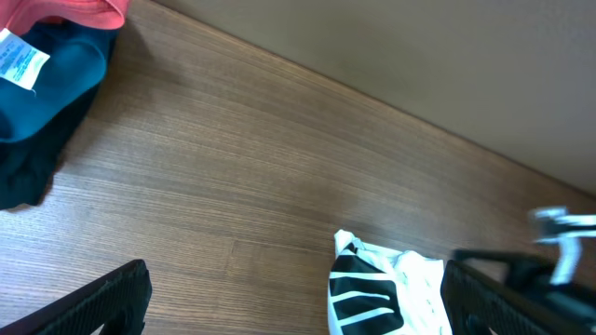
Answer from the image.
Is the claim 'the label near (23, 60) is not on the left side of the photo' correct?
No.
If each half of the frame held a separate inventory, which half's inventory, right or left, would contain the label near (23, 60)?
Left.
